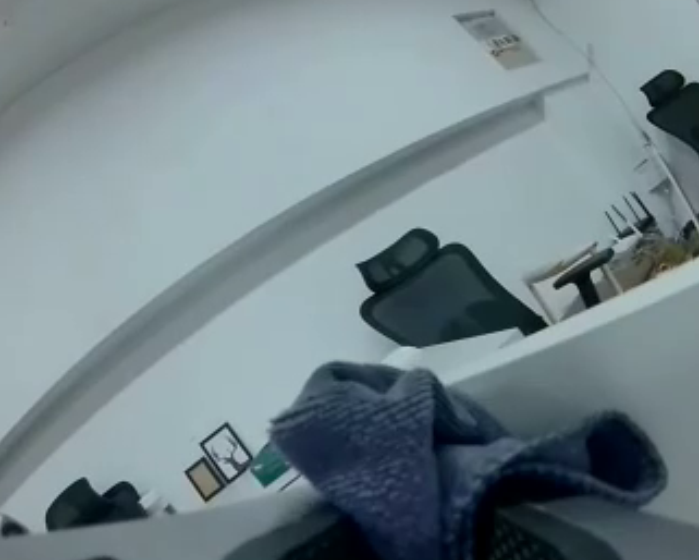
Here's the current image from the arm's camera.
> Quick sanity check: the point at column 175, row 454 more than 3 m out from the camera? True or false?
False
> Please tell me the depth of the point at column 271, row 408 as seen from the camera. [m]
1.299 m
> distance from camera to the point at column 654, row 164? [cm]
166.6 cm
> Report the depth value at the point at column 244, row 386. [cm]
131.7 cm
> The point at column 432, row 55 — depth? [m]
1.674 m
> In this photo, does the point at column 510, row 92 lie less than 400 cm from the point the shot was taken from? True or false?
True
